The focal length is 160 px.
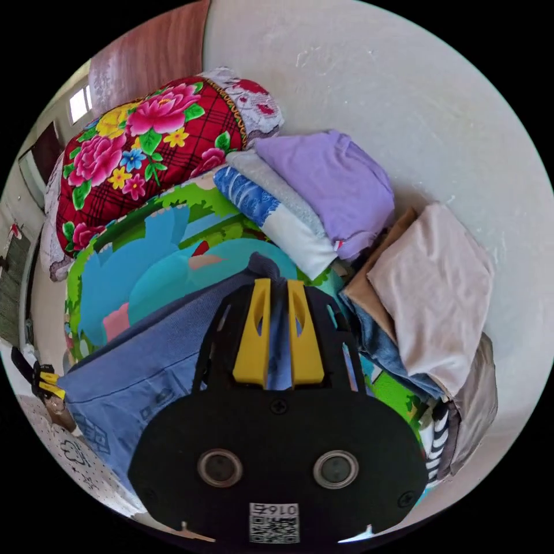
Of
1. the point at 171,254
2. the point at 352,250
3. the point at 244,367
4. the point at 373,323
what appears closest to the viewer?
the point at 244,367

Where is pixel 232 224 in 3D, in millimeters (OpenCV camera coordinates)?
(-102, -131, 346)

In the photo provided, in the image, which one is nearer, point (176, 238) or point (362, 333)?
point (362, 333)

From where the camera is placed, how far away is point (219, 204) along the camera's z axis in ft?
1.208

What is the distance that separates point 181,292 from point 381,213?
42.3 centimetres

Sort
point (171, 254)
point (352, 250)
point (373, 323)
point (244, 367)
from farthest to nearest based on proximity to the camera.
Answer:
point (171, 254)
point (352, 250)
point (373, 323)
point (244, 367)

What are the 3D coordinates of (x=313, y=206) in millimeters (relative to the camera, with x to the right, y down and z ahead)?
(63, -133, 262)

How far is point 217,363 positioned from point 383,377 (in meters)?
0.325

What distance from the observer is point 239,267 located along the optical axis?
305 mm

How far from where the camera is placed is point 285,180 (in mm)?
288

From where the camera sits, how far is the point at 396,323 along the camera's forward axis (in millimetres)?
186

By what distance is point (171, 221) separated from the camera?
33.2cm

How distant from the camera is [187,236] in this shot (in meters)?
0.322

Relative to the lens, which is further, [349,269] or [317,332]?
[349,269]

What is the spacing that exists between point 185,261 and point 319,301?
29.8 cm

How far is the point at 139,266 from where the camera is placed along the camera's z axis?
0.916ft

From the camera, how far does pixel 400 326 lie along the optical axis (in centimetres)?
18.3

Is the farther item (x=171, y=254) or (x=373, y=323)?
(x=171, y=254)

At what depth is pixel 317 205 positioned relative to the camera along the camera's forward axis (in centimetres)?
25.7

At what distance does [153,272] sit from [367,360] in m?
0.453

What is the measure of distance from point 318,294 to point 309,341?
0.036 meters

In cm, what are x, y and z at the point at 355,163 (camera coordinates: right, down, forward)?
(18.0, -27.5, 29.2)

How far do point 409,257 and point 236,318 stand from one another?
0.891ft
